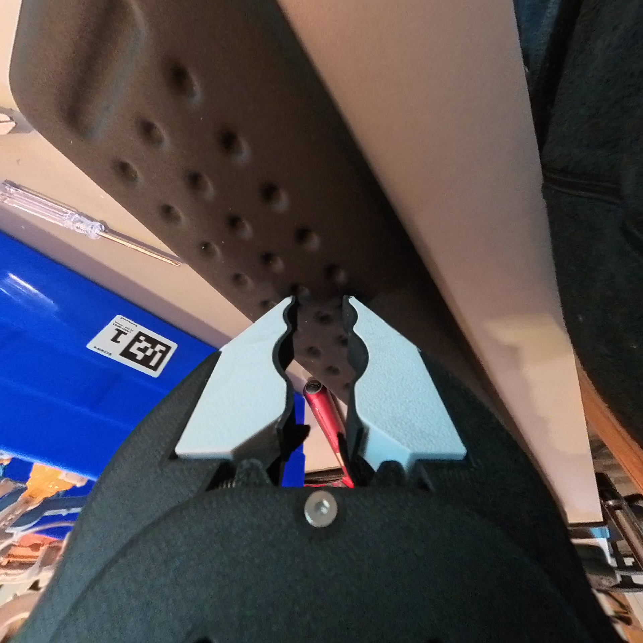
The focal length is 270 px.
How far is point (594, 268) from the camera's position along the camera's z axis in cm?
10.5

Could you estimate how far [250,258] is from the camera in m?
0.133

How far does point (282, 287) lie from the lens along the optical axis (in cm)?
14.3

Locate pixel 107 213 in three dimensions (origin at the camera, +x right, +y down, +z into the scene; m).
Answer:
(-0.116, -0.059, 0.147)

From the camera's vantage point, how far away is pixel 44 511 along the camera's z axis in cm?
19.4

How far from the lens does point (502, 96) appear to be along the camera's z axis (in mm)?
103

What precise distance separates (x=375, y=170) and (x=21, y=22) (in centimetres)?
13.1

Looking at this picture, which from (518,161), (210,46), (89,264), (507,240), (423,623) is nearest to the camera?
(423,623)

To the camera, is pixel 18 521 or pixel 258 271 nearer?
pixel 258 271

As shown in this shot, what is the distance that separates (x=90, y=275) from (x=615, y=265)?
0.260 meters

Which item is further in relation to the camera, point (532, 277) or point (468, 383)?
point (468, 383)

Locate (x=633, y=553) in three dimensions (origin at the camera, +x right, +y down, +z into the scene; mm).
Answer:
(468, 348, 405)

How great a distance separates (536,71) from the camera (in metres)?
0.098

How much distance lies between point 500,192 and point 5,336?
242 mm

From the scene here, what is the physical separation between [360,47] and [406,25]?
0.052ft

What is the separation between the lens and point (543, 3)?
0.286 feet

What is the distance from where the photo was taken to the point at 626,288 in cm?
9.1

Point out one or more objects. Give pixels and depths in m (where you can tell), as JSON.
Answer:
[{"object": "clear-handled screwdriver", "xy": [83, 222]}, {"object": "perforated mat", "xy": [215, 167], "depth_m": 0.107}, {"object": "blue bin", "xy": [62, 365], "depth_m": 0.137}, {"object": "beige counter", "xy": [435, 174], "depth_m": 0.121}, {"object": "red pen", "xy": [322, 407], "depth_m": 0.220}]
